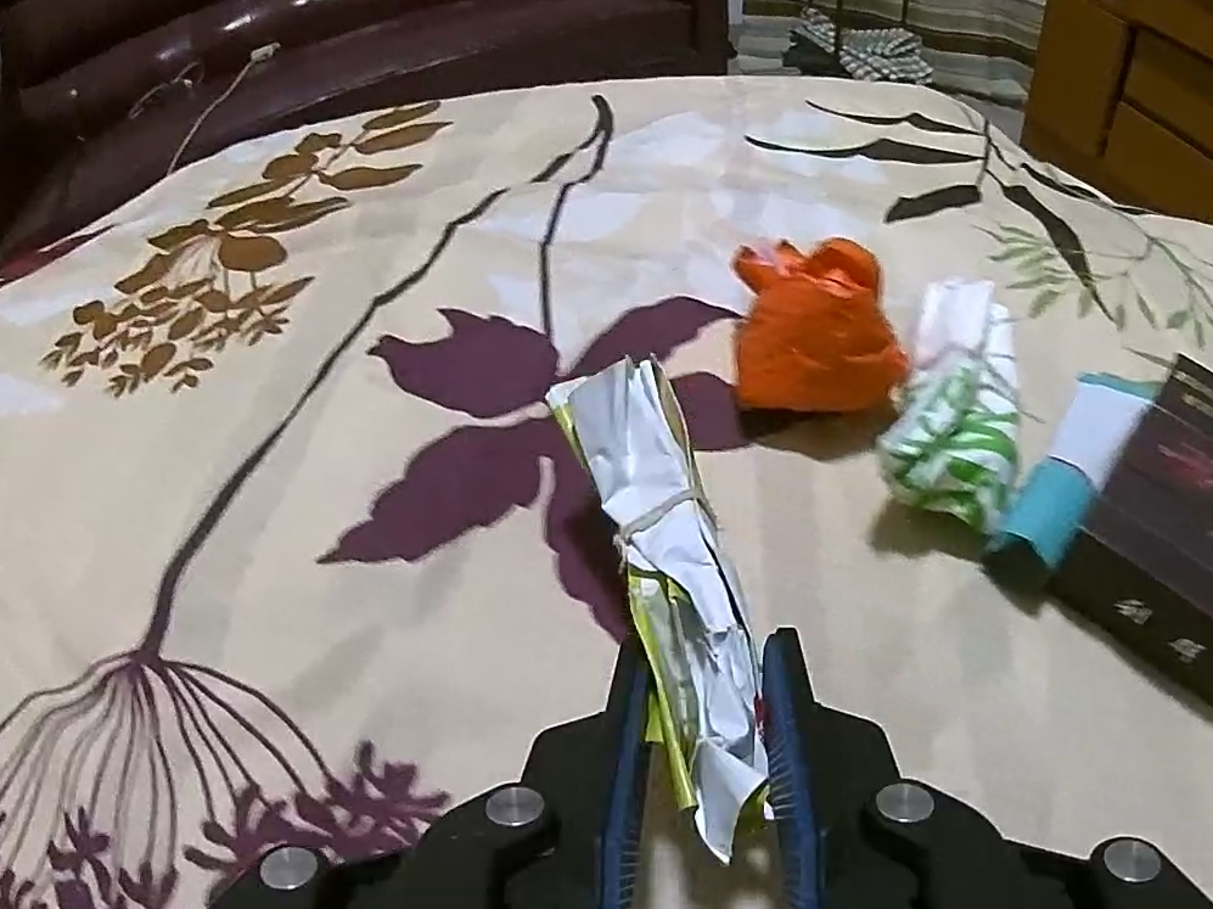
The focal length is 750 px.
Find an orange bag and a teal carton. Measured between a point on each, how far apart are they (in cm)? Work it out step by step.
Orange bag: pixel (819, 331), depth ≈ 16.7 cm
Teal carton: pixel (1049, 487), depth ≈ 15.6 cm
Offset in the image plane ≈ 6.2 cm
Depth offset = 16.7 - 15.6 = 1.1 cm
Total distance = √(offset in the image plane² + depth offset²) = √(6.2² + 1.1²) = 6.3 cm
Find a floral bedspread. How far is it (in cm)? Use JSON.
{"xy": [209, 413], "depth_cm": 19.2}
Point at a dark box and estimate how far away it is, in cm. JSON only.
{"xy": [1194, 512], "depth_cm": 14.3}
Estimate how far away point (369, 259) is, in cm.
24.5
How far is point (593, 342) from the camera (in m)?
0.208
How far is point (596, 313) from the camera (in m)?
0.218
